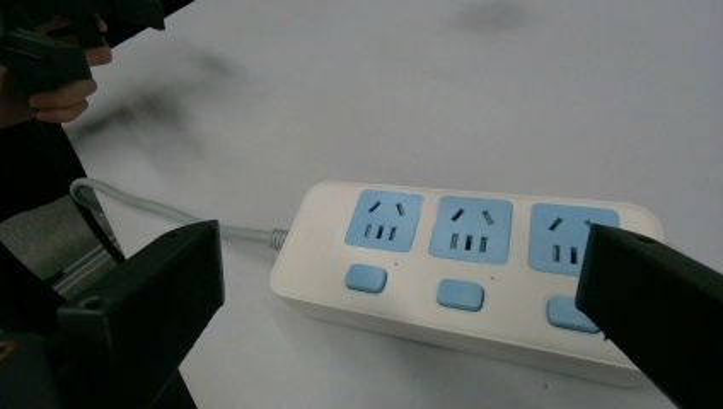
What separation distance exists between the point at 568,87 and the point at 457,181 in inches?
4.04

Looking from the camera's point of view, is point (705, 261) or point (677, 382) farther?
point (705, 261)

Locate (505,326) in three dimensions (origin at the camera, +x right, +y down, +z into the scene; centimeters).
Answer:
(5.6, 4.7, 14.2)

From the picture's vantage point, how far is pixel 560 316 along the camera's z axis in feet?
0.46

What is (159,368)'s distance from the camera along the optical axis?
67mm

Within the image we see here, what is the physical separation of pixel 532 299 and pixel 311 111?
0.22m

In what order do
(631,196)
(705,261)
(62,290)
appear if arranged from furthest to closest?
(62,290) → (631,196) → (705,261)

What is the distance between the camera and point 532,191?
206mm

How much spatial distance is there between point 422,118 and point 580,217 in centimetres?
13.4

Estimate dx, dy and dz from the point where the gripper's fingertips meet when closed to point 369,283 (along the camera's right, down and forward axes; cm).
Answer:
(-0.5, 2.9, 5.3)

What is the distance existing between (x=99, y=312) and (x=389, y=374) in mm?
141

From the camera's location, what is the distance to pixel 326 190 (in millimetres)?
208

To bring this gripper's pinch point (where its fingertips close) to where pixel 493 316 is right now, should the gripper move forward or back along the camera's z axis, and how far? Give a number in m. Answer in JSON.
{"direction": "forward", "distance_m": 0.033}

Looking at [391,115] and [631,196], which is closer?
[631,196]

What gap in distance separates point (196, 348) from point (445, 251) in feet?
0.48

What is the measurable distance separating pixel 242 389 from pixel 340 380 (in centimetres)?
5.1

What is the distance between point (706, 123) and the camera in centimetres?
20.1

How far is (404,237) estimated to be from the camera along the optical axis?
0.18 meters

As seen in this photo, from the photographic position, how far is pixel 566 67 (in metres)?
0.25

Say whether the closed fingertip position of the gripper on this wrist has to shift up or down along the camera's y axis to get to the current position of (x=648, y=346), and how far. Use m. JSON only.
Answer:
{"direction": "down", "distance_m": 0.021}

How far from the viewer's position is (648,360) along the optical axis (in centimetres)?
7.2

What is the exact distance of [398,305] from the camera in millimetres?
158

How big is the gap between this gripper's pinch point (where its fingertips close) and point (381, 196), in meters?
0.08

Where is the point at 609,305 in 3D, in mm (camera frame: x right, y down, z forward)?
(55, 23, 82)

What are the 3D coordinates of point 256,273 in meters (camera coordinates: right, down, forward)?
(-0.063, 0.042, 0.223)

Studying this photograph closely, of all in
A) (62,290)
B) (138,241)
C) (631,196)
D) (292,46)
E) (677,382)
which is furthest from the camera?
(62,290)

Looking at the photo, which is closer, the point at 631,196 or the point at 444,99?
the point at 631,196
